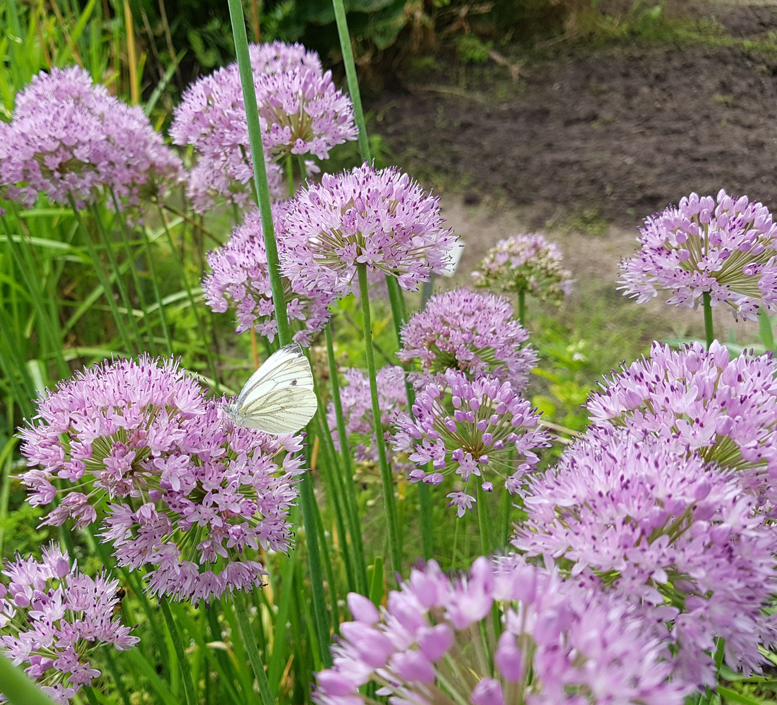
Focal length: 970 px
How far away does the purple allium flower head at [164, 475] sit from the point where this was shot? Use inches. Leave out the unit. 8.3
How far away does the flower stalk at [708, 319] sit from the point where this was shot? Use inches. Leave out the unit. 10.5
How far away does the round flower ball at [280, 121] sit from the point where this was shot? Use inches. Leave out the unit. 11.9
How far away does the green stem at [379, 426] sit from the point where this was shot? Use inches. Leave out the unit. 9.9
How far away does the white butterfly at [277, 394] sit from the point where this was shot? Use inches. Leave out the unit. 9.9
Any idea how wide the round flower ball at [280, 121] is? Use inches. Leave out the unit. 2.1
